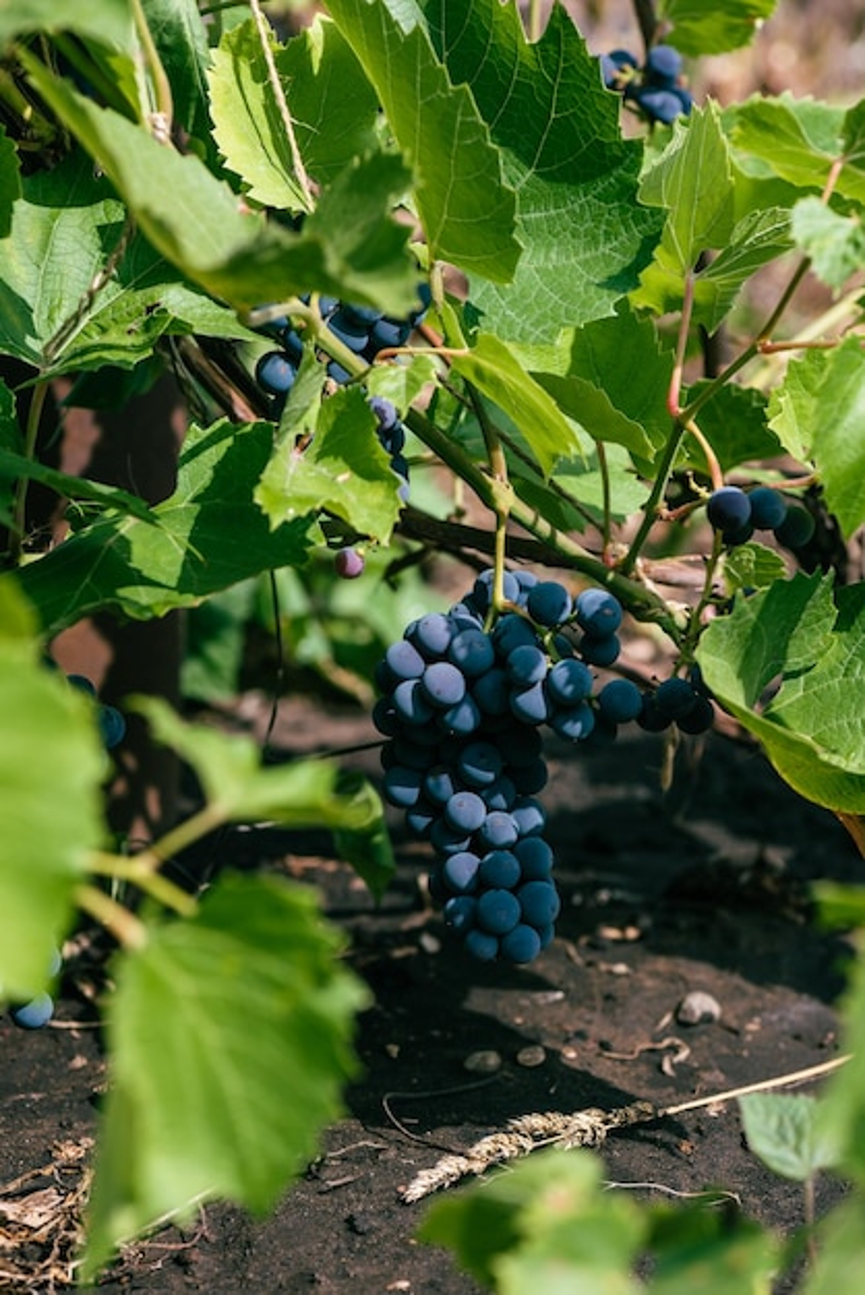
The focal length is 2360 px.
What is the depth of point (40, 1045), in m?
1.037
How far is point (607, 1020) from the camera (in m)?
1.094
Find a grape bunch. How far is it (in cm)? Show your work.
Position in the image: (497, 745)
Edge pixels: (468, 948), (522, 571)
Size in pixels = sqrt((522 - 468)**2 + (948 - 571)**2) = 381 px
Actual size ~ 14.4 cm
Depth = focal length * actual size / size in pixels = 2360 * 14.4 / 381 = 89.2 cm
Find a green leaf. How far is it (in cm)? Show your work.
Position in the image: (222, 1058)
Edge pixels: (90, 1277), (296, 888)
Size in pixels = sqrt((296 - 90)**2 + (1277 - 888)**2) = 440 px
Actual size ~ 11.2 cm
Depth = focal length * actual size / size in pixels = 2360 * 11.2 / 440 = 60.1 cm
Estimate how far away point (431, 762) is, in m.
0.903
